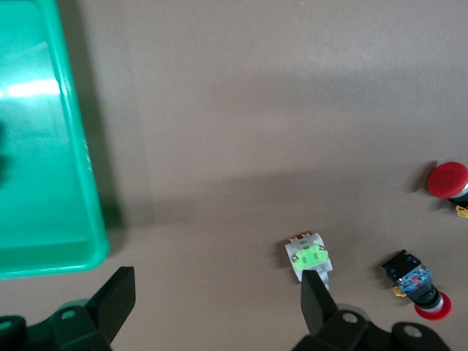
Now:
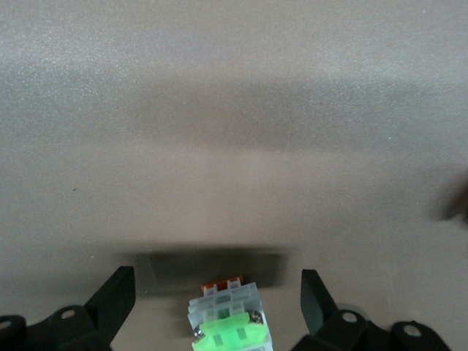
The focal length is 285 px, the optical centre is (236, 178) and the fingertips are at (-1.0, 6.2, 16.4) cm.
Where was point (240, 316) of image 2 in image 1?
[314, 247]
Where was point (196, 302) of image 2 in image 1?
[289, 245]
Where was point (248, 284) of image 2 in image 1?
[313, 234]
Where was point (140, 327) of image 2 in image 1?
[258, 263]
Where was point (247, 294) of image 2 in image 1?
[315, 238]
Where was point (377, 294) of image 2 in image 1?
[379, 230]
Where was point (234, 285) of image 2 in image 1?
[306, 235]
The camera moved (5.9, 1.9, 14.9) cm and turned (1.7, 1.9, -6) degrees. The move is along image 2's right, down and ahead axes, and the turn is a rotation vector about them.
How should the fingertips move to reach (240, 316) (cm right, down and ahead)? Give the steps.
Match in image 1: (314, 247)
Lens distortion: small
Corrected for the turn = (314, 247) rotated by (-1.7, -1.9, 6) degrees = (296, 263)
Disparity in x = 296 - 240 = 56 px
Pixels from centre = 296 - 236 = 60 px
Depth = (focal length · move right - pixels from centre · move ahead) / disparity = (285 · 5.9 - 60 · 14.9) / 56 = (1681.5 - 894) / 56 = 787.5 / 56 = 14.1 cm
Right of the camera = (x - centre x) · depth / focal length = (240 - 236) · 14.1 / 285 = 0.2 cm
Down from the camera = (y - centre y) · depth / focal length = (316 - 178) · 14.1 / 285 = 6.8 cm
Offset = (right, down, depth) - fingertips = (0.2, 6.8, 14.1) - (-1.0, 6.2, 16.4) = (1.2, 0.6, -2.3) cm
If I closed now, would that point be between the fingertips? yes
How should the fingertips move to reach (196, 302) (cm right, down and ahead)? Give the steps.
Match in image 1: (289, 245)
Lens distortion: small
Corrected for the turn = (289, 245) rotated by (-1.7, -1.9, 6) degrees = (272, 258)
Disparity in x = 272 - 196 = 76 px
Pixels from centre = 272 - 236 = 36 px
Depth = (focal length · move right - pixels from centre · move ahead) / disparity = (285 · 5.9 - 36 · 14.9) / 76 = (1681.5 - 536.4) / 76 = 1145.1 / 76 = 15.1 cm
Right of the camera = (x - centre x) · depth / focal length = (196 - 236) · 15.1 / 285 = -2.1 cm
Down from the camera = (y - centre y) · depth / focal length = (302 - 178) · 15.1 / 285 = 6.6 cm
Offset = (right, down, depth) - fingertips = (-2.1, 6.6, 15.1) - (-1.0, 6.2, 16.4) = (-1.1, 0.4, -1.3) cm
If I closed now, would that point be between the fingertips? yes
